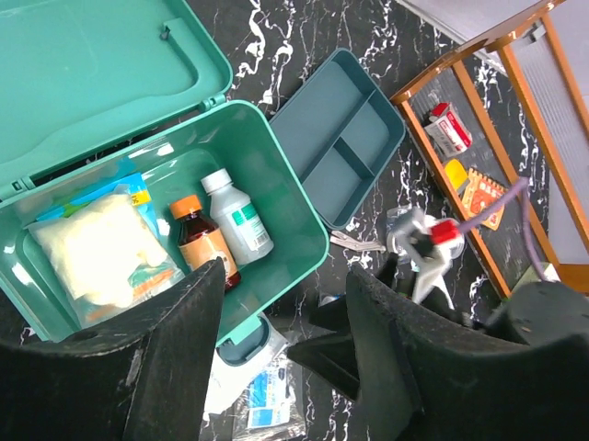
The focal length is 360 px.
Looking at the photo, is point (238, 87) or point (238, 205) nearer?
point (238, 205)

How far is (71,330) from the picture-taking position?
31.1cm

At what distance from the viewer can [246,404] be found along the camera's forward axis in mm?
395

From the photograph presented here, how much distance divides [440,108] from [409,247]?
38.1 centimetres

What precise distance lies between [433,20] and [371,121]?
0.26m

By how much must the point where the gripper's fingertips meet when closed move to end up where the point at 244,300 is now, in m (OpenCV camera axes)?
(-0.036, 0.049, 0.166)

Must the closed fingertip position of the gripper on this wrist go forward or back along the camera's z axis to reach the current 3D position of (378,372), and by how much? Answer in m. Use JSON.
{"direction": "back", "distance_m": 0.054}

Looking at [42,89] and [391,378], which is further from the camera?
[42,89]

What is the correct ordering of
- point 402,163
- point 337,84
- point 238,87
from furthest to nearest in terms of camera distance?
point 402,163 > point 337,84 > point 238,87

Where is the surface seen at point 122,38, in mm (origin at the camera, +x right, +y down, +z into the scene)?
(-136, -153, 294)

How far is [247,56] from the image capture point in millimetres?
438

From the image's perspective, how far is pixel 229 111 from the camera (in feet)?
0.98

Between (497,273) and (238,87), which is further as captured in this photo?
(497,273)

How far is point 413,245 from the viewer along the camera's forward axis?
28.5 cm

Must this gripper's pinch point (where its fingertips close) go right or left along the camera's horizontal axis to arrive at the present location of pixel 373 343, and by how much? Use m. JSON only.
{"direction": "right", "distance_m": 0.026}

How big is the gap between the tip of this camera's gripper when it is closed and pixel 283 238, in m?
0.23

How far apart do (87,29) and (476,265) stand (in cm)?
63.8

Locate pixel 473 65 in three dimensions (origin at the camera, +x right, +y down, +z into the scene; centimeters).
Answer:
(34.8, -29.6, 67.0)

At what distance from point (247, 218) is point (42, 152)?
0.606 ft

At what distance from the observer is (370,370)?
104mm

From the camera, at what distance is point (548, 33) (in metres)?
0.49

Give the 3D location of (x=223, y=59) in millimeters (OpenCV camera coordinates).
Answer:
(-53, -135, 296)

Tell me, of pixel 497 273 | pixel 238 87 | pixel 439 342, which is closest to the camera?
pixel 439 342

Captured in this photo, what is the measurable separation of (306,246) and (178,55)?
0.20 meters

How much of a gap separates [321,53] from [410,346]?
0.50m

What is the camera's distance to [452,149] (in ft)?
1.90

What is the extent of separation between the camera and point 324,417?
45.1cm
